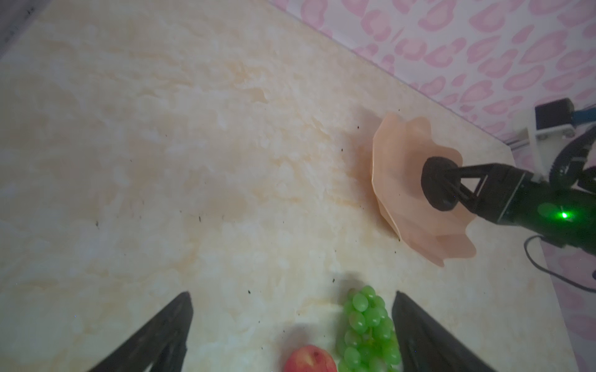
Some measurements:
[request] How far must the end effector move forward until its tips are level with the red fruit? Tell me briefly.
[reply] Still 5.8 cm.
[request] In the hand cam, gripper up or down to aim squarely at the red fruit? Tell me briefly.
[reply] Move the hand down.
[request] how much to nudge the hand left or right for the red fruit
Tell me briefly.
[reply] For the red fruit: 2.1 cm to the right.
